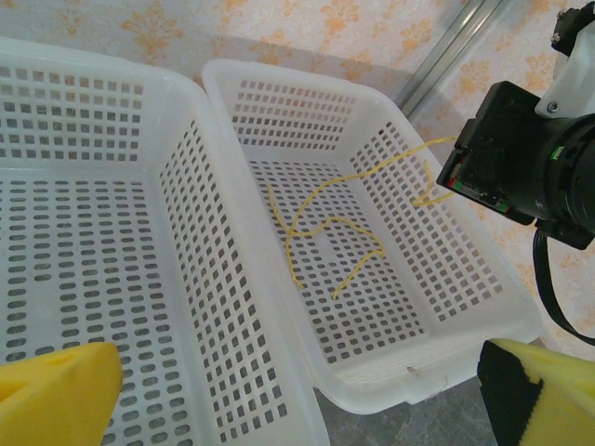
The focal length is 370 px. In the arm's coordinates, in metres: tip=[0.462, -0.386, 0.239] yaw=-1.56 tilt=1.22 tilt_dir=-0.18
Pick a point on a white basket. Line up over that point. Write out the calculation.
White basket: pixel (402, 336)
Spot straight below the gripper: below the picture
Gap right in the picture ≈ 0.224 m
Gap up in the picture ≈ 0.133 m
Picture right, in the arm's axes = (cos(yaw), sin(yaw)) = (cos(-1.56), sin(-1.56)) = (0.011, -1.000)
Picture up, in the arm's axes = (-sin(yaw), cos(yaw)) = (1.000, 0.011)
Move = gap right * picture right + gap up * picture up = 0.224 * (0.011, -1.000) + 0.133 * (1.000, 0.011) = (0.135, -0.223) m
Goal = tip + move = (0.462, -0.386) + (0.135, -0.223) = (0.597, -0.609) m
Distance to move = sqrt(0.135^2 + (-0.223)^2) = 0.261 m
Lined up before moving (within 0.02 m)? 0.261 >= 0.02, so no
